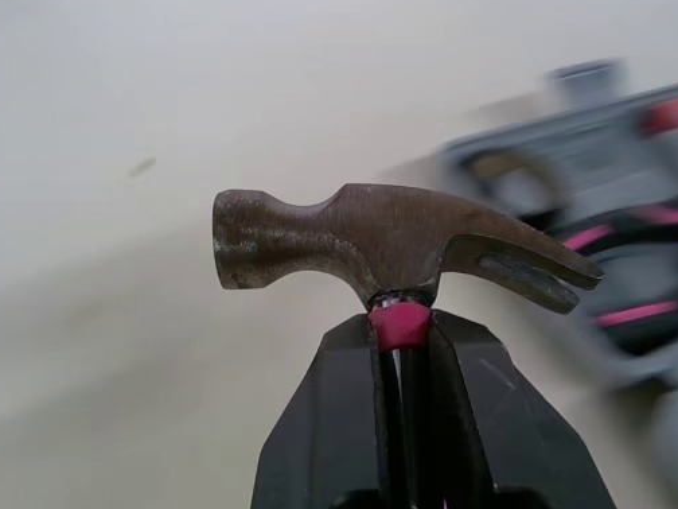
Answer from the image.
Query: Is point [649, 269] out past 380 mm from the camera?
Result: No
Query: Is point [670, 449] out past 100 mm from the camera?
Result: Yes
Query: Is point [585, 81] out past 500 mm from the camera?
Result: No
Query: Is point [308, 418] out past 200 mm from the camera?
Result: No
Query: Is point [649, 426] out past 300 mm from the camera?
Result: No
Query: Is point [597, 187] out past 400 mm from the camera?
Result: No
